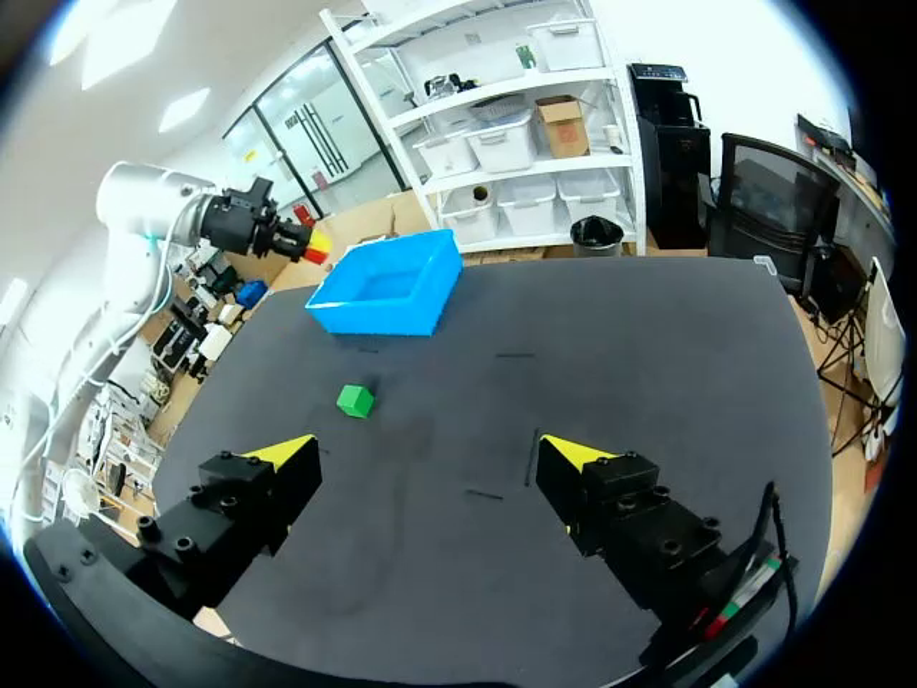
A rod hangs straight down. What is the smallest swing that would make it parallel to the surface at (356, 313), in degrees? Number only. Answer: 3
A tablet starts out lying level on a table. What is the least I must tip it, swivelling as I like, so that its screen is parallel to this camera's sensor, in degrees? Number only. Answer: 45
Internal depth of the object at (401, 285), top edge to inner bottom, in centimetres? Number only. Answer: 7.0
